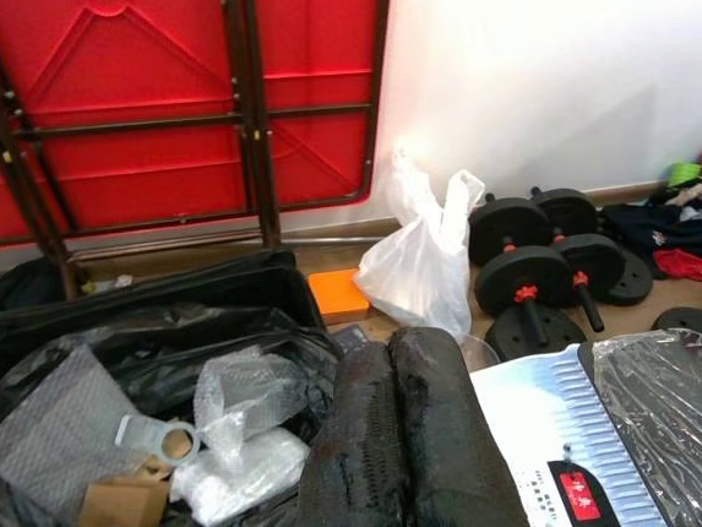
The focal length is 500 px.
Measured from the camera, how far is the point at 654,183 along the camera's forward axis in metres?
1.397

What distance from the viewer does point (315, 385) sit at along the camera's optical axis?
716 mm

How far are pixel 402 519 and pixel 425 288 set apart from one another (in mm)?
963

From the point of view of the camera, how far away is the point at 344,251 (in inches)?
47.43

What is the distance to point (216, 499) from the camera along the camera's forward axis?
2.134 ft

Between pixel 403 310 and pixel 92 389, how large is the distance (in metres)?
0.590

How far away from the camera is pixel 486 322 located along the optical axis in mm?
1078

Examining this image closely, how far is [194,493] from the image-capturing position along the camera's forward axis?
669mm

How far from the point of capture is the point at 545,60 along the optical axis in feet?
3.403

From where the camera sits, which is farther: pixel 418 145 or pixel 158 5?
pixel 418 145

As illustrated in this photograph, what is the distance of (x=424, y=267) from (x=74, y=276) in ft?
2.208

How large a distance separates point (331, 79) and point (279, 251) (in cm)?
32.5

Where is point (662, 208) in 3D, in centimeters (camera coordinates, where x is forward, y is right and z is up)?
(131.2, 83.8, 14.7)

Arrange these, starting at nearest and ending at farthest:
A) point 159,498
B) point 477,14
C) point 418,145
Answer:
point 159,498, point 477,14, point 418,145

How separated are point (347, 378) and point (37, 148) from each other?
3.017 feet

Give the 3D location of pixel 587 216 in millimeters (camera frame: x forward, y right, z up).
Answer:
(1146, 553, 110)

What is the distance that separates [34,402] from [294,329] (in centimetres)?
33.3

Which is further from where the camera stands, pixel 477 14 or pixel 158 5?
pixel 477 14

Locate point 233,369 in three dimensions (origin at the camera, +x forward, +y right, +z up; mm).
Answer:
(683, -160, -145)

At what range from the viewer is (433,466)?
6.3 cm

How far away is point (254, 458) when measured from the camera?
697 mm

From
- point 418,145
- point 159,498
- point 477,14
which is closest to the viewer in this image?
point 159,498

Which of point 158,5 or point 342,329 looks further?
point 342,329
